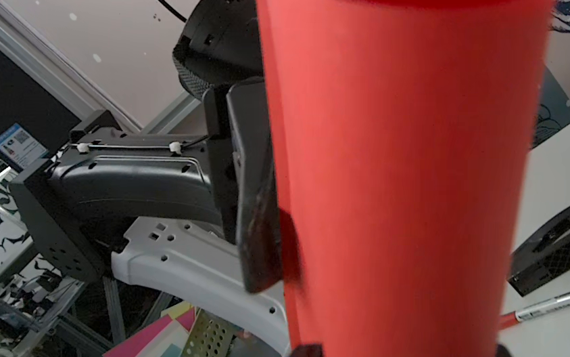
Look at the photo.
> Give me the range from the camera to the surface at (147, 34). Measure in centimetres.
I'd say 72.5 centimetres.
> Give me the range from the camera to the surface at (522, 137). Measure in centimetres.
I'd say 5.6 centimetres.
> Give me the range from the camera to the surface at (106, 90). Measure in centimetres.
I'd say 78.7 centimetres.
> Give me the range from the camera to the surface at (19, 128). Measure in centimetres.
I'd say 90.2 centimetres.
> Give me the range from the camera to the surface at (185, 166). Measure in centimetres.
I'd say 34.2 centimetres.
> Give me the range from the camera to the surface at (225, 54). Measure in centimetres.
I'd say 23.9 centimetres.
